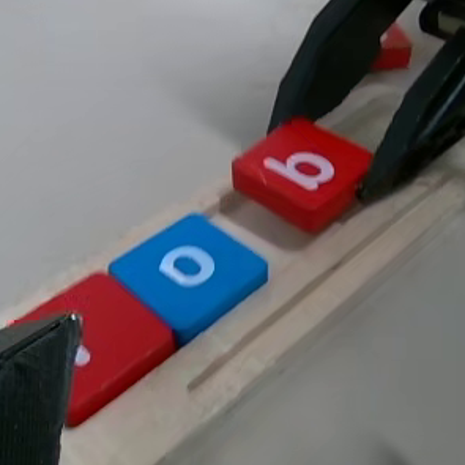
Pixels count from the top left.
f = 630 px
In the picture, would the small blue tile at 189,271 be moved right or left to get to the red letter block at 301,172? Right.
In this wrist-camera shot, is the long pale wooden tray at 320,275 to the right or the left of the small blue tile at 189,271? Right.
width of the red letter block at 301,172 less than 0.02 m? No.
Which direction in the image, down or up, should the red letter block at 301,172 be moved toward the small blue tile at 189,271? Down.
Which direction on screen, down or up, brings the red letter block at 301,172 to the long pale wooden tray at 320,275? Down.
